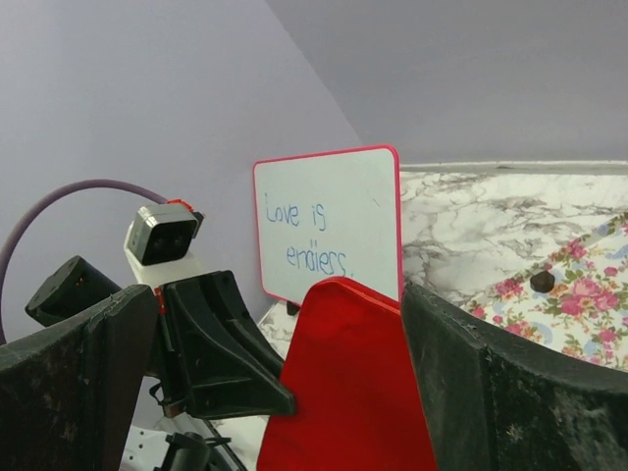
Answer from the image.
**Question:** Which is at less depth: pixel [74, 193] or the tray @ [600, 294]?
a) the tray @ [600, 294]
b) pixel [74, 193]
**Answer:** a

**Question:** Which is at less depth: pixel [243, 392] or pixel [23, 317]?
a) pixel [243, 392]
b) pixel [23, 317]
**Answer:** a

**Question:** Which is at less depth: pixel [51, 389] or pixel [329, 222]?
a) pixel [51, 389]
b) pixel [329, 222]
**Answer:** a

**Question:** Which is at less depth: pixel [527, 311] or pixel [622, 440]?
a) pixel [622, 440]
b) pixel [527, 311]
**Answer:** a

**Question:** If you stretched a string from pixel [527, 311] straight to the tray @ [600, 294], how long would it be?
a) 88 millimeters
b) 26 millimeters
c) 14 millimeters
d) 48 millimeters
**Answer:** a

